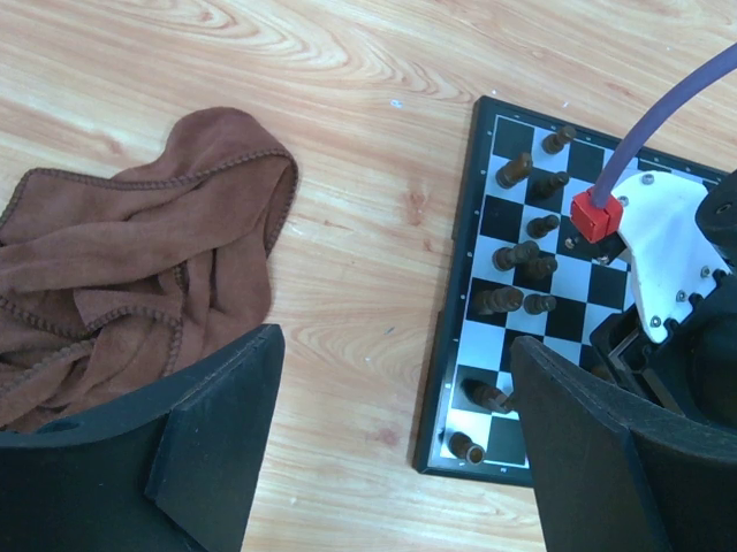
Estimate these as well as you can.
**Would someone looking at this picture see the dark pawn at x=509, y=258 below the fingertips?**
No

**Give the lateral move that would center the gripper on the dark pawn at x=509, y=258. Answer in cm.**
Right 7 centimetres

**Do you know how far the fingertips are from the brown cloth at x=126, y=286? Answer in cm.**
22 centimetres

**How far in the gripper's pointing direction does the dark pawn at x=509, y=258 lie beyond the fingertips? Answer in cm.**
15 centimetres

